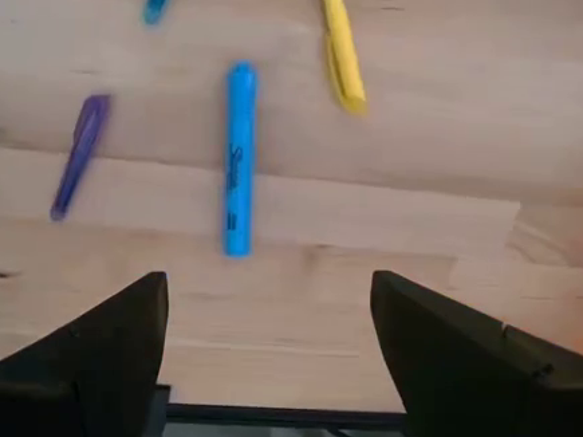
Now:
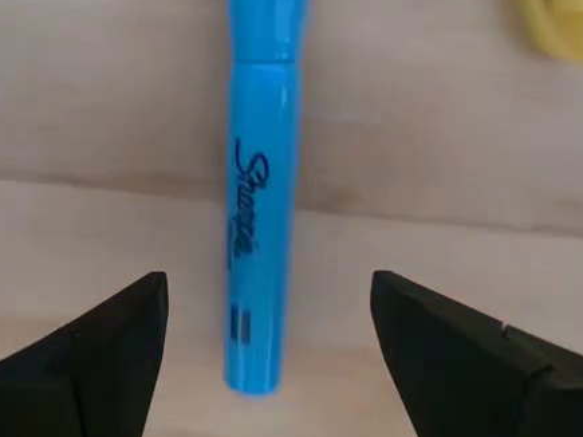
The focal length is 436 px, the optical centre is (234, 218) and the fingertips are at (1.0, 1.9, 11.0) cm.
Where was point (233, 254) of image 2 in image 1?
[228, 189]
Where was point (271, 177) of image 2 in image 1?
[243, 156]
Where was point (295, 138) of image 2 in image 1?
[250, 142]
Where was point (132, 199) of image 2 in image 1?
[183, 169]
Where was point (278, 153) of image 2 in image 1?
[247, 147]
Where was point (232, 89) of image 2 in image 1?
[228, 124]
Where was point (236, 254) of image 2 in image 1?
[230, 188]
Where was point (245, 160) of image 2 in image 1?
[234, 150]
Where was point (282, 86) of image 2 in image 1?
[247, 121]
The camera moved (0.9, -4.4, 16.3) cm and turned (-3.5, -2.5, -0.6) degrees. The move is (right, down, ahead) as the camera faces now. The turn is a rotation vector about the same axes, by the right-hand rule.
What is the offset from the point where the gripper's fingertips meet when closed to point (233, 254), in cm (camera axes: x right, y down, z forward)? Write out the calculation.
In image 1: (228, 189)
Lens distortion: small
With the camera's turn undone = (228, 189) rotated by (3.5, 2.5, 0.6) degrees = (248, 162)
Parallax in y = 162 − 254 = -92 px
Pixels from centre = 162 − 218 = -56 px
Depth = (focal length × move down − pixels from centre × move ahead) ÷ parallax = (436 × (-4.4) − (-56) × 16.3) ÷ (-92) = (-1918.4 − (-912.8)) ÷ (-92) = -1005.6 ÷ (-92) = 10.9 cm
Right of the camera = (x − centre x) × depth ÷ focal length = (233 − 234) × 10.9 ÷ 436 = 0.0 cm
Down from the camera = (y − centre y) × depth ÷ focal length = (254 − 218) × 10.9 ÷ 436 = 0.9 cm
From the fingertips = (right, down, depth) − fingertips = (0.0, 0.9, 10.9) − (1.0, 1.9, 11.0) = (-1.0, -1.0, -0.1) cm
Between the fingers? yes
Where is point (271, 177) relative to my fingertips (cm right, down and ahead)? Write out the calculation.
In image 1: (243, 156)
Lens distortion: small
With the camera's turn undone = (243, 156) rotated by (3.5, 2.5, 0.6) degrees = (263, 129)
Parallax in y = 129 − 177 = -48 px
Pixels from centre = 129 − 218 = -89 px
Depth = (focal length × move down − pixels from centre × move ahead) ÷ parallax = (436 × (-4.4) − (-89) × 16.3) ÷ (-48) = (-1918.4 − (-1450.7)) ÷ (-48) = -467.7 ÷ (-48) = 9.7 cm
Right of the camera = (x − centre x) × depth ÷ focal length = (271 − 234) × 9.7 ÷ 436 = 0.8 cm
Down from the camera = (y − centre y) × depth ÷ focal length = (177 − 218) × 9.7 ÷ 436 = -0.9 cm
From the fingertips = (right, down, depth) − fingertips = (0.8, -0.9, 9.7) − (1.0, 1.9, 11.0) = (-0.2, -2.8, -1.3) cm
Between the fingers? no
